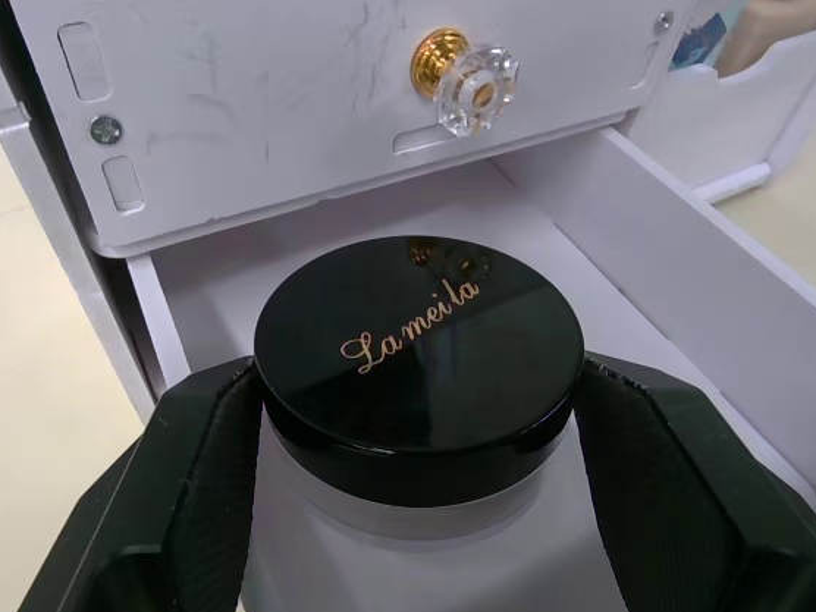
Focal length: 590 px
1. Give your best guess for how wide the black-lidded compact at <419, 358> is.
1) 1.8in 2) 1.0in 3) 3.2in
1
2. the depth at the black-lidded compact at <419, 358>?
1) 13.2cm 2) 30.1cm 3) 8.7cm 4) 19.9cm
3
